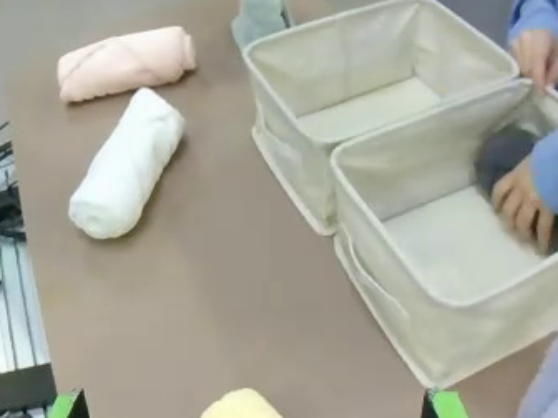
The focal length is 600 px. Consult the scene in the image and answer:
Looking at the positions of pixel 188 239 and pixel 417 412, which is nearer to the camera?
pixel 417 412

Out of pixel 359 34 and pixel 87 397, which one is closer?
pixel 87 397

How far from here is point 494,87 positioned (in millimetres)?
634

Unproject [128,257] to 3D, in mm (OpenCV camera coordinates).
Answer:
(-179, 58, 702)

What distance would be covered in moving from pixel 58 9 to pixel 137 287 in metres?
2.77

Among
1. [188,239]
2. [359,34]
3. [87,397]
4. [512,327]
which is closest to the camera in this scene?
[512,327]

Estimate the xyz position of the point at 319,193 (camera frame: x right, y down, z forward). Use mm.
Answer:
(45, -17, 663)

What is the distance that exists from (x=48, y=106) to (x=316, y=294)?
57.2cm

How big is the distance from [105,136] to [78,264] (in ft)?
0.78

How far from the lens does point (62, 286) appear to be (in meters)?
0.68

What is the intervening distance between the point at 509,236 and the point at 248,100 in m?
0.42

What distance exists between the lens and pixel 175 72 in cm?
90.2

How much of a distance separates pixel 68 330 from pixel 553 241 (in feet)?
1.83

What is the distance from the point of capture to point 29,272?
891 mm

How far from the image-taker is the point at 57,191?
796mm

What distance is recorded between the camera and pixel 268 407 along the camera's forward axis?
19.36 inches

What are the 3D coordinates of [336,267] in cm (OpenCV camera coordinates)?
(6.4, 6.5, 66.4)

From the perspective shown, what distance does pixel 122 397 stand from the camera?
58.0 cm

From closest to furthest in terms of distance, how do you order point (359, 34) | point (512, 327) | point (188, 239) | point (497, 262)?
point (512, 327), point (497, 262), point (188, 239), point (359, 34)

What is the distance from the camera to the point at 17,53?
106.47 inches

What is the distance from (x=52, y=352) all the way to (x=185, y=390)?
6.46 inches

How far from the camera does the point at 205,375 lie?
589 millimetres

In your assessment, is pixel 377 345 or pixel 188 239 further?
pixel 188 239
